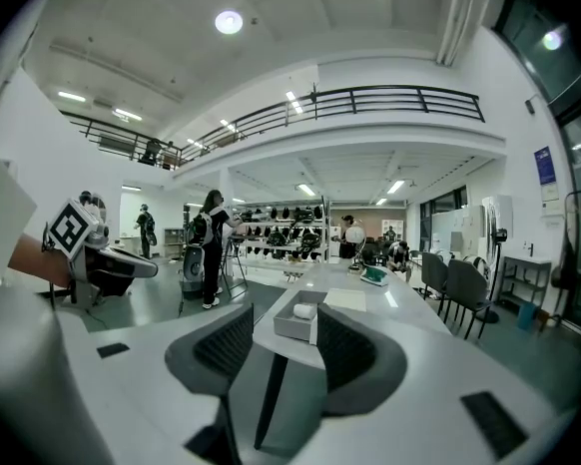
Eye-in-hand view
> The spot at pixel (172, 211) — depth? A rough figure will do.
462 cm
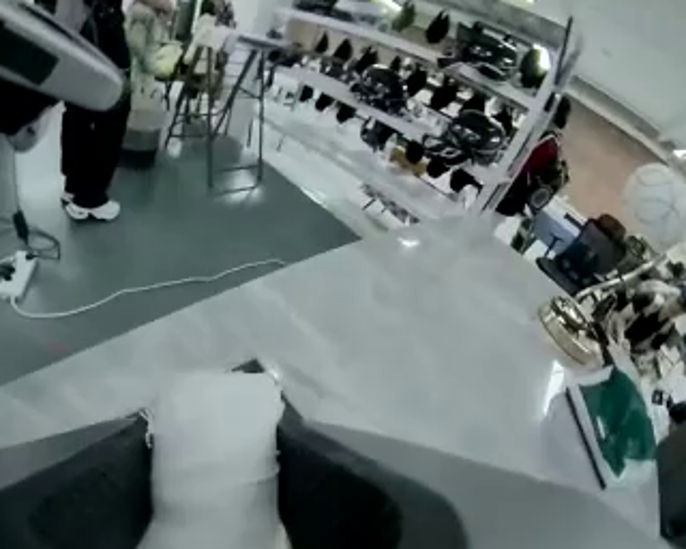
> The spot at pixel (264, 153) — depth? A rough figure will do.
289 cm
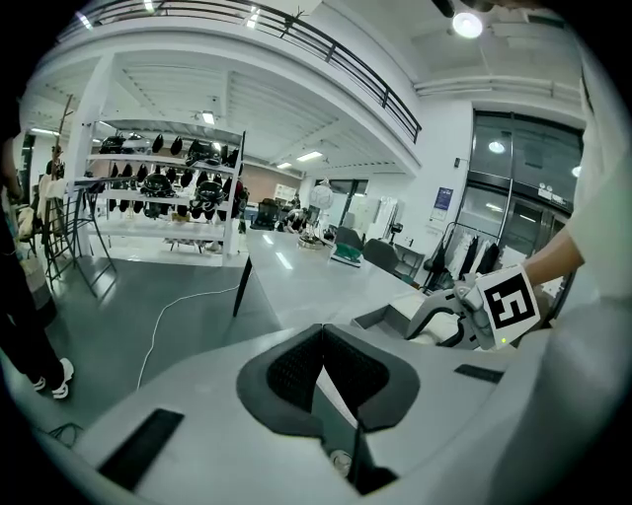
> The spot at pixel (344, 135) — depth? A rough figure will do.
260 cm
